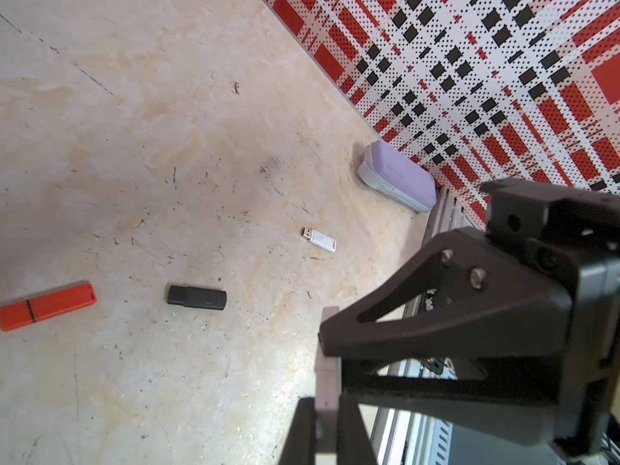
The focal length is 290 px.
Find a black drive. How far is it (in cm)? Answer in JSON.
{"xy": [198, 298], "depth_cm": 28.5}
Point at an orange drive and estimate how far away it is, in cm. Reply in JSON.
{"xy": [45, 306], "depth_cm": 22.0}
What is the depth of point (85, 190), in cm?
26.5
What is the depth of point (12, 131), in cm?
24.6
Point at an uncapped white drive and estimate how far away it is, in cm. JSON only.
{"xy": [319, 238], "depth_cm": 40.4}
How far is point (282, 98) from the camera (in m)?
0.457
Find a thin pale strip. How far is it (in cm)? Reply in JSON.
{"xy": [328, 385], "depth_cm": 9.7}
